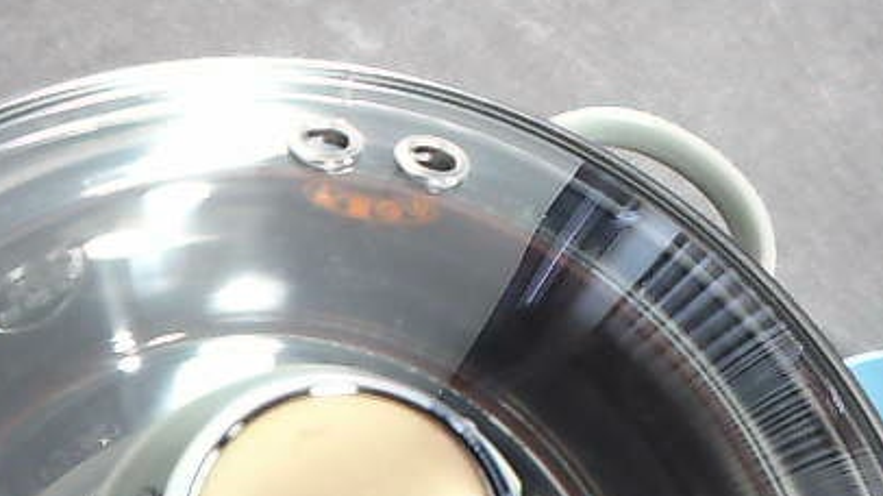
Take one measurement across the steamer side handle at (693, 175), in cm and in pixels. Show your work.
Physical span ~ 5.3 cm
Edge pixels: (596, 107), (774, 232)
Apparent span = sqrt((774 - 596)**2 + (232 - 107)**2) = 218 px
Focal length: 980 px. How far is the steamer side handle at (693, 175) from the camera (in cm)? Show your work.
Depth = focal length * physical span / apparent span = 980 * 5.3 / 218 = 23.8 cm
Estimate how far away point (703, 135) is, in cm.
41.3
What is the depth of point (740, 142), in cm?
41.4
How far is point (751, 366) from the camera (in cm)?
21.3
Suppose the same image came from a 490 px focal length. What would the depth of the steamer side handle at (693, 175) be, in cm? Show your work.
Depth = focal length * physical span / apparent span = 490 * 5.3 / 218 = 11.9 cm
